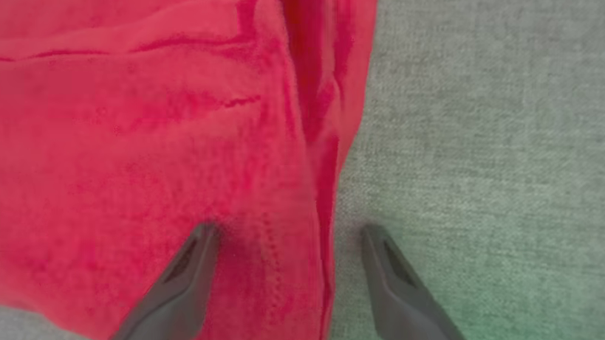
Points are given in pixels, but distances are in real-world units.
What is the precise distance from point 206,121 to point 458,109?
0.220 feet

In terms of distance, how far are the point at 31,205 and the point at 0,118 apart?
3.2cm

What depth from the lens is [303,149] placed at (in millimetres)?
96

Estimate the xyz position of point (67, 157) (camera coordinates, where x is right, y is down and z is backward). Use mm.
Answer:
(-74, -4, -111)

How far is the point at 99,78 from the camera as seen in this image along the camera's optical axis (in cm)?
10.8

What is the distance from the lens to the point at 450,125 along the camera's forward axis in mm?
97

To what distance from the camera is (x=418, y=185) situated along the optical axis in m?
0.10

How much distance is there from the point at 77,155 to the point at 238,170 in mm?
54

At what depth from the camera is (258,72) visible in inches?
3.90

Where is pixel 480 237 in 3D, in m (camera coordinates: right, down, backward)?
(0.044, 0.017, -0.093)

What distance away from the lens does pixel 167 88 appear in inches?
4.11

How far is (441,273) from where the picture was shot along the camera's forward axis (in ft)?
0.31

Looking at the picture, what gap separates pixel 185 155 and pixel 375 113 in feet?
0.18

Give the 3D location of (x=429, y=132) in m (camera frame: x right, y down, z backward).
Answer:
(0.033, -0.010, -0.098)

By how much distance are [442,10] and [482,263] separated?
0.220 feet

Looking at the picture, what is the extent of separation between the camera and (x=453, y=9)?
100mm

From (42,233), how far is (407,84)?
0.12 m

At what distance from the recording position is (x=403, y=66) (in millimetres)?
101
